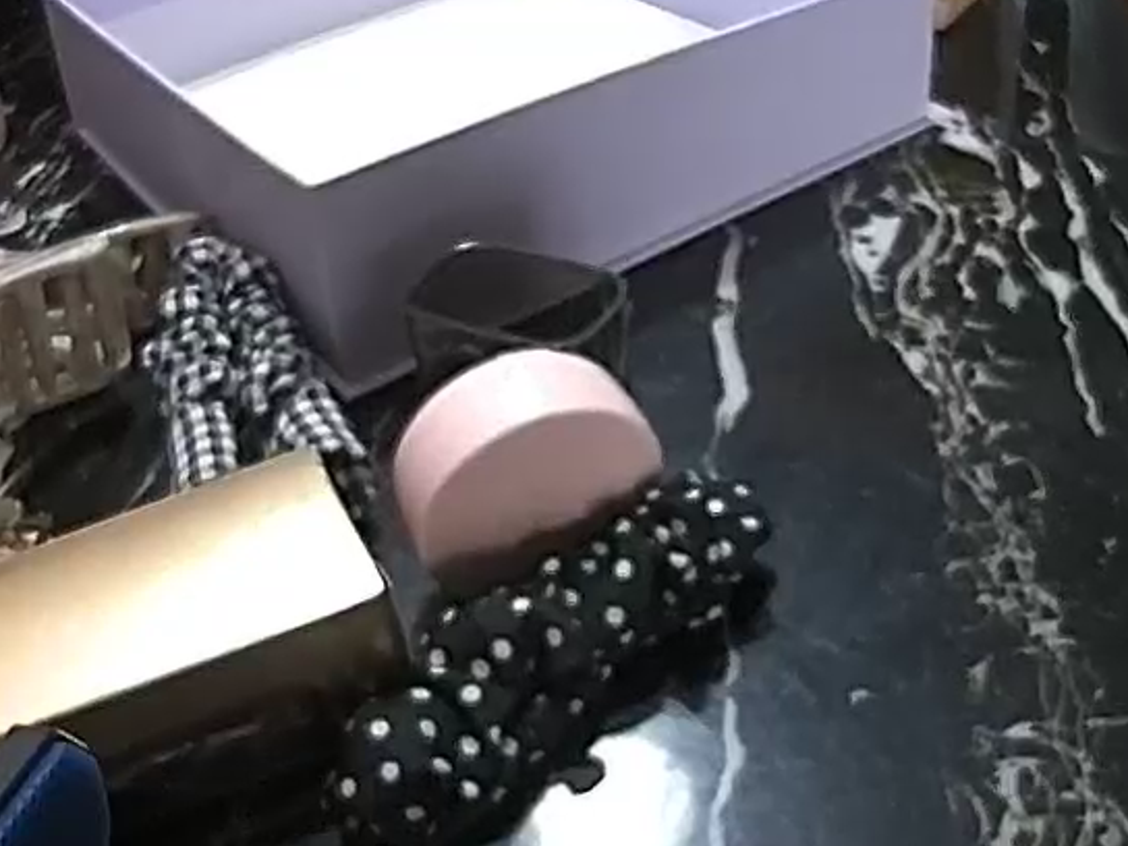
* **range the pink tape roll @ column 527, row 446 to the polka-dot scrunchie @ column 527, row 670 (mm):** 40
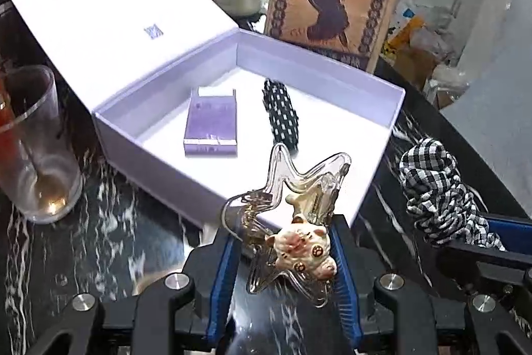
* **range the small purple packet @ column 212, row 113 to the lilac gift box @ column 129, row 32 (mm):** 125
